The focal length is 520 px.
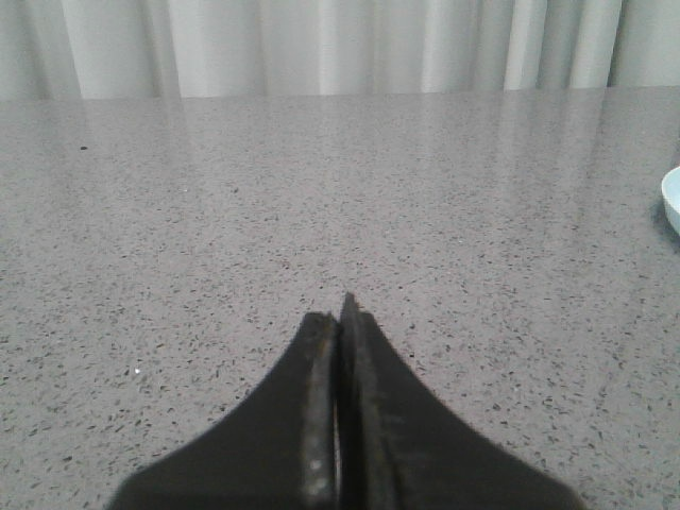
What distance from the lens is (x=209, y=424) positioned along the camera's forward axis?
188 mm

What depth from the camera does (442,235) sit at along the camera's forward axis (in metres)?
0.32

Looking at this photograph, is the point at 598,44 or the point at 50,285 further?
the point at 598,44

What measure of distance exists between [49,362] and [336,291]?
0.13m

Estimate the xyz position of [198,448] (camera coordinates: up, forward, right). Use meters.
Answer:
(-0.026, 0.063, -0.017)

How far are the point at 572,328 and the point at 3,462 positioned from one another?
0.23 metres

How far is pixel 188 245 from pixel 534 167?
27.4 centimetres

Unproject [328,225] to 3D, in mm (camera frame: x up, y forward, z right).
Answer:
(4, 331, -8)

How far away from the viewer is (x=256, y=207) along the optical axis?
14.12 inches

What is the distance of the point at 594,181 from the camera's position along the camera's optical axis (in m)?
0.39

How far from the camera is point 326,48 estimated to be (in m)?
0.65

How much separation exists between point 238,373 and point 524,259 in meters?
0.17

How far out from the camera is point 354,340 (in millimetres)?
99

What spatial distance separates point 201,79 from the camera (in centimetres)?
65.5

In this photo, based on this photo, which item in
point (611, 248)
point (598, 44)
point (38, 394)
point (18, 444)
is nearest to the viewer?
point (18, 444)

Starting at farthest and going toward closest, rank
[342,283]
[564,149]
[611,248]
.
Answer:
[564,149] → [611,248] → [342,283]

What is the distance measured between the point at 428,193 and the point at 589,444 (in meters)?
0.22

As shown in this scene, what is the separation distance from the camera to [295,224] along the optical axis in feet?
1.09

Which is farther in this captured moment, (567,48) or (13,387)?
(567,48)

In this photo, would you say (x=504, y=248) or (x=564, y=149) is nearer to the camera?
(x=504, y=248)

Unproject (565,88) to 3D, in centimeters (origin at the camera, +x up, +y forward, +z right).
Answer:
(18.3, 67.5, 28.9)

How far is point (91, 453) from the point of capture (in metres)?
0.18

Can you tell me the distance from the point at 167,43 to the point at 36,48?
0.560ft
